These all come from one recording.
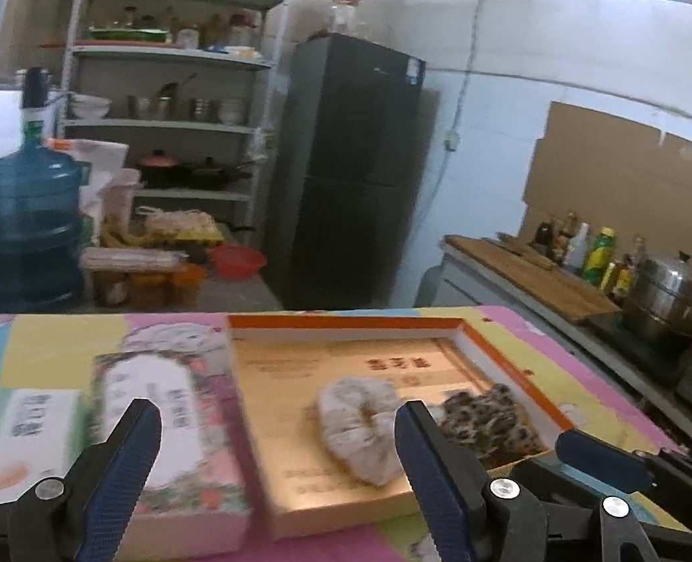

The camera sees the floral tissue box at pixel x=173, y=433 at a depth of 20.0 centimeters.
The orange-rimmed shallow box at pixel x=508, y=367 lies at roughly 43.1 centimeters from the camera.
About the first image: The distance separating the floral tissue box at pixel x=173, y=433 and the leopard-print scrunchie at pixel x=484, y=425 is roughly 25.0 centimeters.
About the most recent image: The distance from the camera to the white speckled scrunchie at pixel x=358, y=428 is 29.5 centimeters.
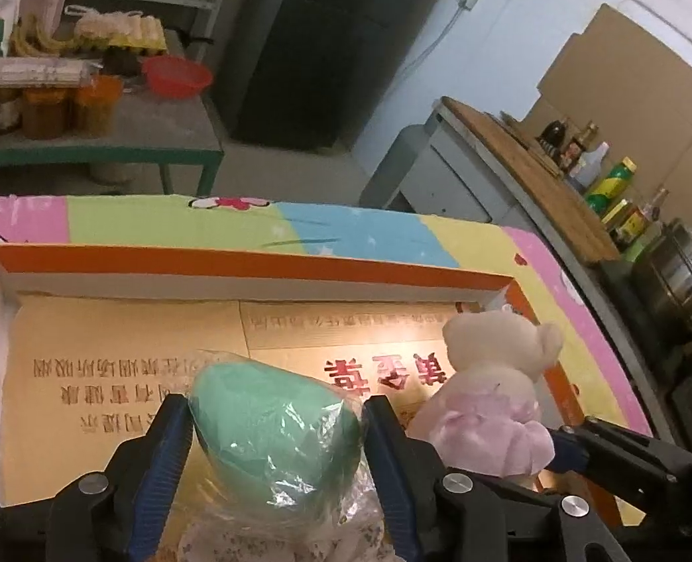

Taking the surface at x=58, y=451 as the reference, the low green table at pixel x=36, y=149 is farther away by 44.7 centimeters.
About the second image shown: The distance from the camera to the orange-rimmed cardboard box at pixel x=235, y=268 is 16.9 centimeters.
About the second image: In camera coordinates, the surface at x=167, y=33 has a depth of 107.8 centimeters.
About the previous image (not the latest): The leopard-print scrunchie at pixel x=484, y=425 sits 32.2 centimeters from the camera.
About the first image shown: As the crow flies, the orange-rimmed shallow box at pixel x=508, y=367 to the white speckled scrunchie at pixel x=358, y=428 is 22.1 centimeters.
